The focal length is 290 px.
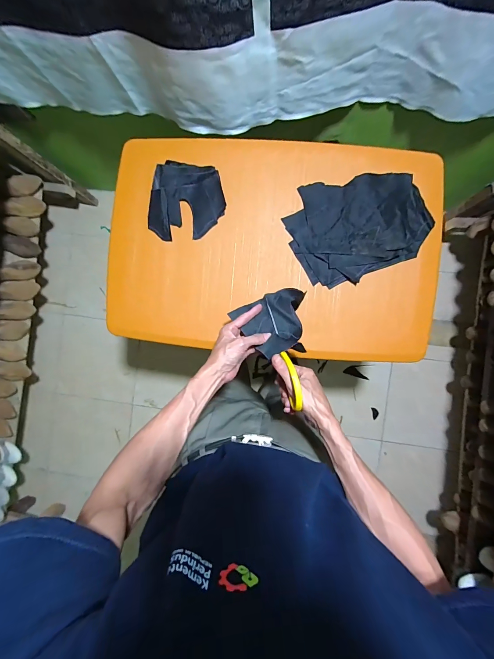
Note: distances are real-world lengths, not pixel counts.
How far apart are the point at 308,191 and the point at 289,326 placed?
32.4 centimetres

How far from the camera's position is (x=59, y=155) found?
127.2cm

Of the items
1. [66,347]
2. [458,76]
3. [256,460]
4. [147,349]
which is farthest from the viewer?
[66,347]

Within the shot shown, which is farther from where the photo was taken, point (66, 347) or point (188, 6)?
point (66, 347)

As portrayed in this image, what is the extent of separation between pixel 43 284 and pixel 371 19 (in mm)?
1627

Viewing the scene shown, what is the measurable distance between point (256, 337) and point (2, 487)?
1.403m

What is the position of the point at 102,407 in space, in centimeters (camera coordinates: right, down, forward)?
(-80.8, 43.5, 162.2)

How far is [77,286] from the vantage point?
1.548m

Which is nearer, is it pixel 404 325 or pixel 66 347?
pixel 404 325

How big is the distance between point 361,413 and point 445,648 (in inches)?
49.46

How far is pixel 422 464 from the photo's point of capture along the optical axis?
1.397 metres

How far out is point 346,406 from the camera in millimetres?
1394

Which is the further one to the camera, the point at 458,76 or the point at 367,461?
the point at 367,461

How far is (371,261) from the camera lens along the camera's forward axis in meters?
0.643

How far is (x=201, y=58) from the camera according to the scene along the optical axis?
22.38 inches

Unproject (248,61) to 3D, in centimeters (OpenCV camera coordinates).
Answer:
(0.4, -52.5, 56.9)

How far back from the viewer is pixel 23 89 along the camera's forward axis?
2.603 ft

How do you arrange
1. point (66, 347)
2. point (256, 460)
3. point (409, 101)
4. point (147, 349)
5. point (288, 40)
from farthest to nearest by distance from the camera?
point (66, 347) > point (147, 349) > point (409, 101) > point (288, 40) > point (256, 460)

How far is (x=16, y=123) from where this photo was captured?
3.641ft

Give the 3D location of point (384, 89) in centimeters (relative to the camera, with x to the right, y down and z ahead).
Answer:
(32.5, -56.9, 68.9)

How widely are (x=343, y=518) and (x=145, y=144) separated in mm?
810

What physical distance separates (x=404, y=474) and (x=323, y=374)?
62.2 centimetres

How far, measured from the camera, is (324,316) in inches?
26.34
